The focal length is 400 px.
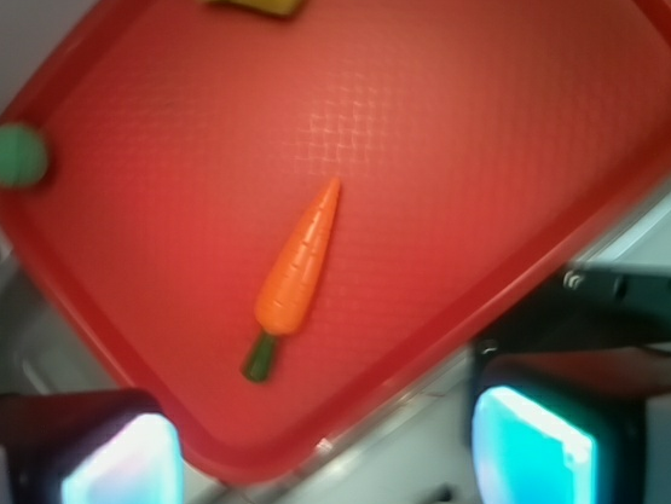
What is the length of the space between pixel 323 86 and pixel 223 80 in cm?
6.6

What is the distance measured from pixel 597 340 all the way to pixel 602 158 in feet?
0.355

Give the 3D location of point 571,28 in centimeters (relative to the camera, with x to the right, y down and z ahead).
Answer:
(14.1, -13.3, 22.7)

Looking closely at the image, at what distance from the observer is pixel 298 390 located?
0.266 metres

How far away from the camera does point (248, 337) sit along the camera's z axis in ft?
0.875

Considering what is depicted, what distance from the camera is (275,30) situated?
247mm

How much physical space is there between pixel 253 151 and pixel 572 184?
198 millimetres

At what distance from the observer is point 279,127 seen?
0.829ft

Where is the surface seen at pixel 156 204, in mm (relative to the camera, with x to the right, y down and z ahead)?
(-121, -32, 266)

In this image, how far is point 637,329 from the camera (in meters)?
0.226

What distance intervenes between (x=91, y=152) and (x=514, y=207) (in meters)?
0.282

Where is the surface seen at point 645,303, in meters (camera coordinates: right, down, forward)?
(0.183, 0.031, 0.226)

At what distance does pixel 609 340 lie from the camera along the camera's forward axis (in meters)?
0.228

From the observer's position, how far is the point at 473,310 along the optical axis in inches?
9.35

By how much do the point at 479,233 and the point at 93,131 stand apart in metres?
0.267

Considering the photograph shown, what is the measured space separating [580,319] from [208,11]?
0.988 ft

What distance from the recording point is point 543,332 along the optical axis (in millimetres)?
234

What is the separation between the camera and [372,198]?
0.819ft
